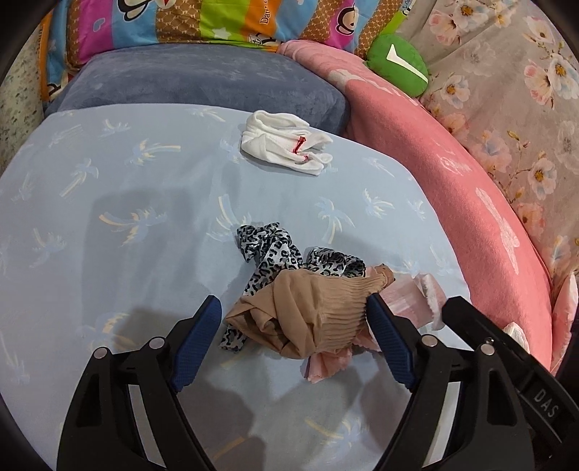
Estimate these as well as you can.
Which would the camera see as farther away: the point at (324,153) or the point at (386,387)?
the point at (324,153)

I want the one farther from the camera, the point at (413,286) or the point at (215,261).
the point at (215,261)

How far from the camera would you say the point at (411,126) is? Use metres.
0.421 metres

Which is at less depth: the point at (109,195) or the point at (140,338)?
the point at (140,338)

